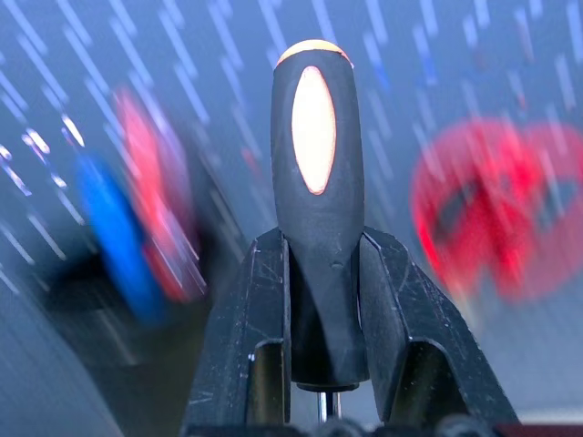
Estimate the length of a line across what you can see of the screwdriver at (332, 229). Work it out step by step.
True size ~ 2.0 cm
Opposite edges: (282, 233), (363, 227)
Size in pixels = sqrt((363 - 282)**2 + (233 - 227)**2) = 81 px
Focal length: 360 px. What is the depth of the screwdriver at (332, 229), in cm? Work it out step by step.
Depth = focal length * true size / size in pixels = 360 * 2.0 / 81 = 8.9 cm
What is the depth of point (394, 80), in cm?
19.5
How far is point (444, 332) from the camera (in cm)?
6.2
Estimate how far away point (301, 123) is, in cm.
8.7
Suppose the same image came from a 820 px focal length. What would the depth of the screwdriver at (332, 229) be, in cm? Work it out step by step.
Depth = focal length * true size / size in pixels = 820 * 2.0 / 81 = 20.2 cm
